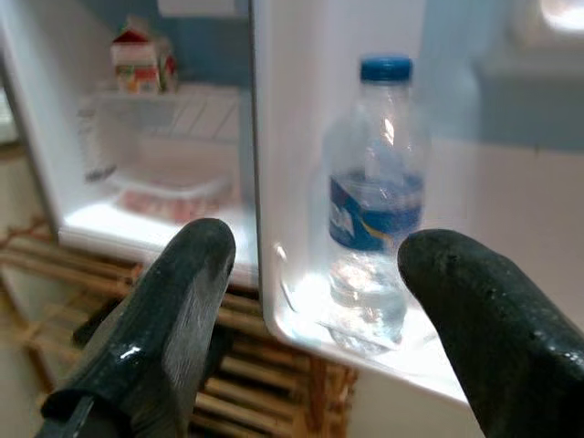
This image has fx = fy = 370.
approx. length of the blue cap: 1.0 in
width of the blue cap in scene: 0.5 in
nearest pick (the blue cap, the blue label): the blue cap
